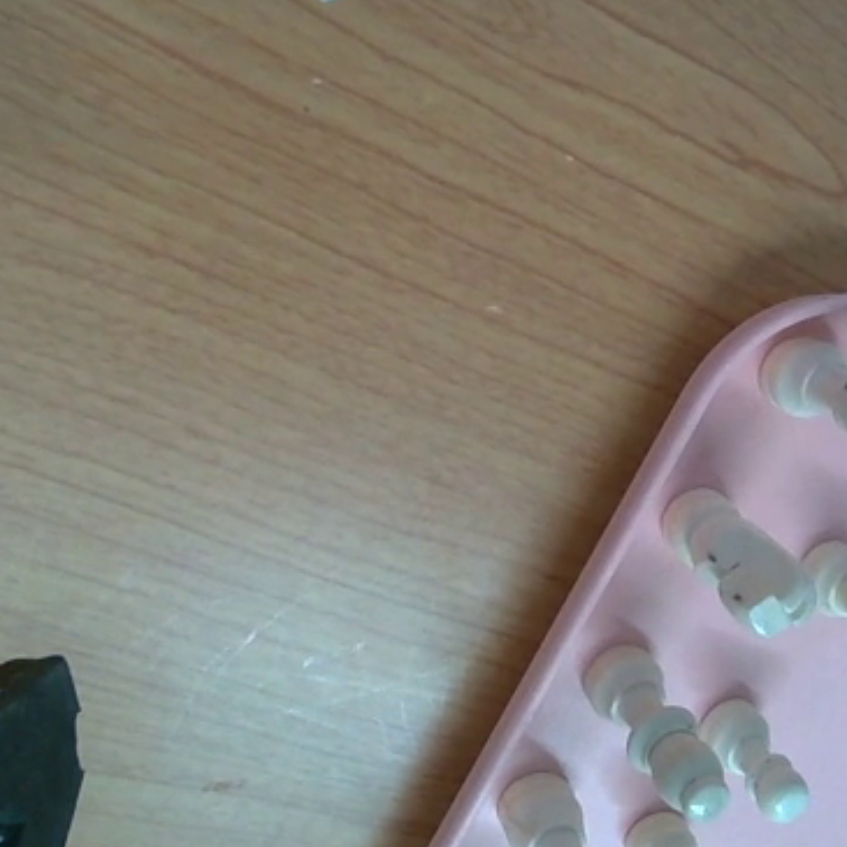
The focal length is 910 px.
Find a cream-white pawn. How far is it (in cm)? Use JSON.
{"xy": [734, 725], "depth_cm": 20.9}
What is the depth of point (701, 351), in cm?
18.7
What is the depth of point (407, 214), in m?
0.164
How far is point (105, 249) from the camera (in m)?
0.153
